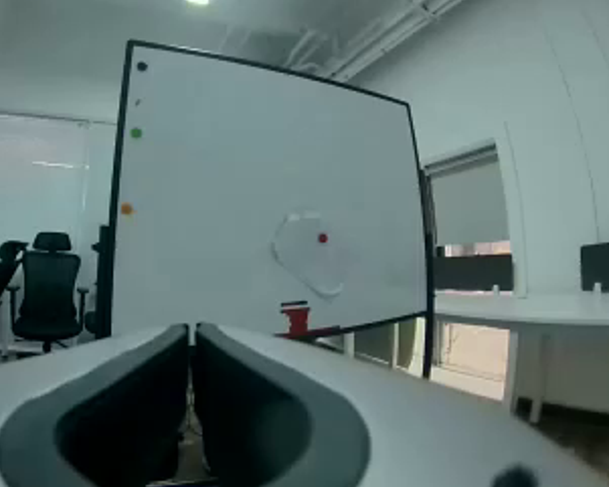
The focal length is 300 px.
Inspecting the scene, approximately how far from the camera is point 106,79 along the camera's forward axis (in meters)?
2.448

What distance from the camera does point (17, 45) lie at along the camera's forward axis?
1.803 meters

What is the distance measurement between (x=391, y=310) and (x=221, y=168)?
2.650ft

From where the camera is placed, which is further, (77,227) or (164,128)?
(77,227)

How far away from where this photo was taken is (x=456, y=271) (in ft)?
7.684

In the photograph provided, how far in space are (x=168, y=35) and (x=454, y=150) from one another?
3099mm

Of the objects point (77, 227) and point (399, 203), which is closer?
point (399, 203)

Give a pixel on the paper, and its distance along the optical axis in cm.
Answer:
(318, 249), 101.4 cm

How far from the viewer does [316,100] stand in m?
1.042

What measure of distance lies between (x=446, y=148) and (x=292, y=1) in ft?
6.671

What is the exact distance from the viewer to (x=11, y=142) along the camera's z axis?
192.5 cm

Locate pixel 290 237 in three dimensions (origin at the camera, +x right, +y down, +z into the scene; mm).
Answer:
(-41, -18, 955)

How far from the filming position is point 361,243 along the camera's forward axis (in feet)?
3.671

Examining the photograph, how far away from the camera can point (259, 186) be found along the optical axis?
0.900 metres

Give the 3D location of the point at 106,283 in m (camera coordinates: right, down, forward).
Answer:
(-0.473, 0.121, 0.654)

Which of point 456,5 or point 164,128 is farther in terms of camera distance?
point 456,5

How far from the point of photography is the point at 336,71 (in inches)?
112.03

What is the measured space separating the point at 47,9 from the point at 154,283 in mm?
3505
